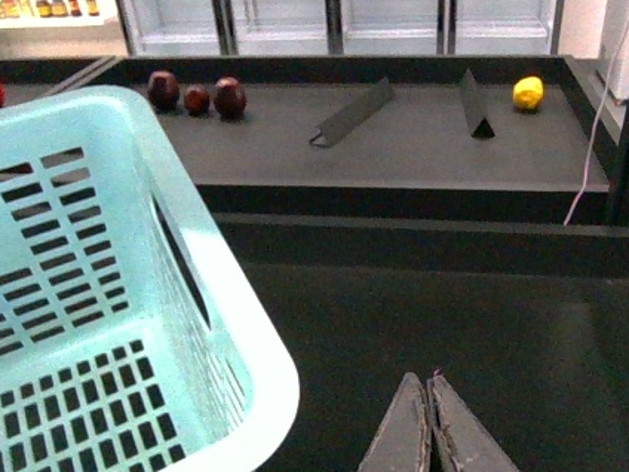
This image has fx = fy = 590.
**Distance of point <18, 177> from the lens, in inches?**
15.5 in

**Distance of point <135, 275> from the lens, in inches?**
18.5 in

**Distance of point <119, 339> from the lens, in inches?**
19.0 in

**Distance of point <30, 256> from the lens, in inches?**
16.9 in

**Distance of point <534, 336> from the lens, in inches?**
27.0 in

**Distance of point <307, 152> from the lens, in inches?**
46.1 in

